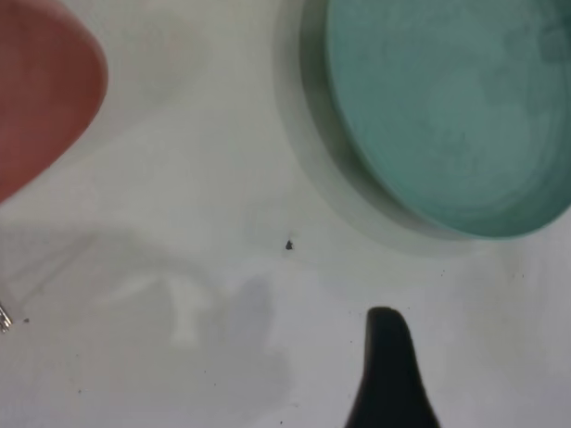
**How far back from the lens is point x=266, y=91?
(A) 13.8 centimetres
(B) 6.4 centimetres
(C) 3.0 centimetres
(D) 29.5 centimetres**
(D) 29.5 centimetres

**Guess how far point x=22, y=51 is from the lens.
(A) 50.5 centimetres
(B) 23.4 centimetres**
(B) 23.4 centimetres

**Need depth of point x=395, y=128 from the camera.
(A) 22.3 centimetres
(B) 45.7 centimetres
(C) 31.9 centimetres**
(C) 31.9 centimetres

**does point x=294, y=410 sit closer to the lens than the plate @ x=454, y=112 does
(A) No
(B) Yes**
(B) Yes

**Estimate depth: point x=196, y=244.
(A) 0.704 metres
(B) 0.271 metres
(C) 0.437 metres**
(B) 0.271 metres

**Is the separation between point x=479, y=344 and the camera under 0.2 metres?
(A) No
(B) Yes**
(A) No

